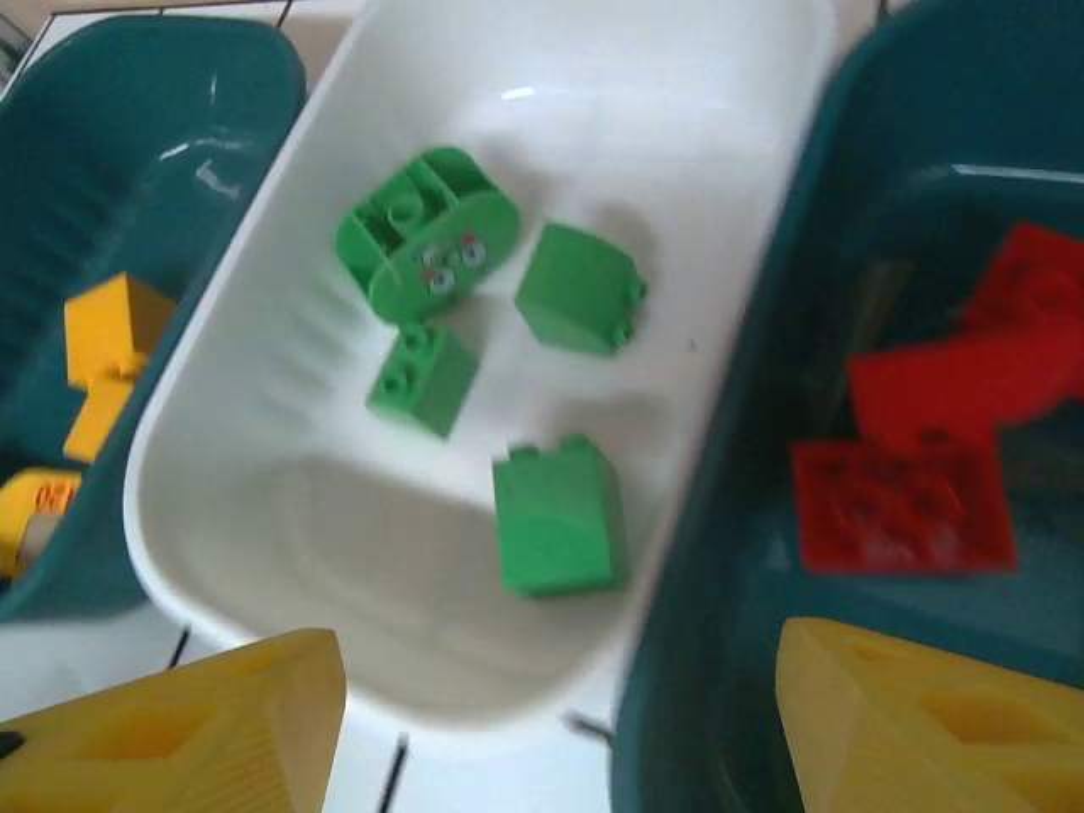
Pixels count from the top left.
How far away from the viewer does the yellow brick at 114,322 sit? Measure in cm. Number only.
26.5
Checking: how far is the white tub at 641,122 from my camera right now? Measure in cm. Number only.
25.9
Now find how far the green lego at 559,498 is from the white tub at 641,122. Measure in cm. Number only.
15.8
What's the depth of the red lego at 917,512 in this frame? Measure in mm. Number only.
166
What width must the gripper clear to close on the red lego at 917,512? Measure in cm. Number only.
3.0
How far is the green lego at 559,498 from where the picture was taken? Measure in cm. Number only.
18.8
